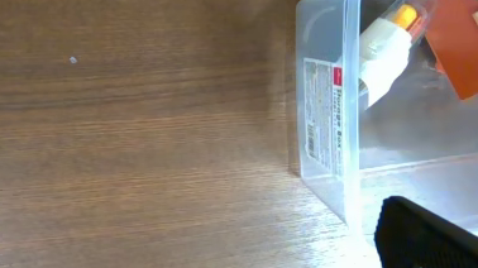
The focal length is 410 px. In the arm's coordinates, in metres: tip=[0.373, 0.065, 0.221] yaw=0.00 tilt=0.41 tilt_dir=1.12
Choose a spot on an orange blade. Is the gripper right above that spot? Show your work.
Orange blade: pixel (472, 62)
Where the gripper would land: (129, 92)
Gap right in the image ≈ 0.285 m
Gap up in the image ≈ 0.026 m
Image right, in the arm's axes = (cos(yaw), sin(yaw)) = (cos(0.00), sin(0.00)) = (1.000, 0.000)
Image up, in the arm's axes = (-sin(yaw), cos(yaw)) = (0.000, 1.000)
Move = gap right × image right + gap up × image up = 0.285 × (1.000, 0.000) + 0.026 × (0.000, 1.000) = (0.285, 0.026) m
Target = tip + move = (0.373, 0.065) + (0.285, 0.026) = (0.658, 0.091) m
Length of the move = √(0.285² + 0.026²) = 0.286 m
Lined up (within 0.02 m)? 0.286 ≥ 0.02, so no
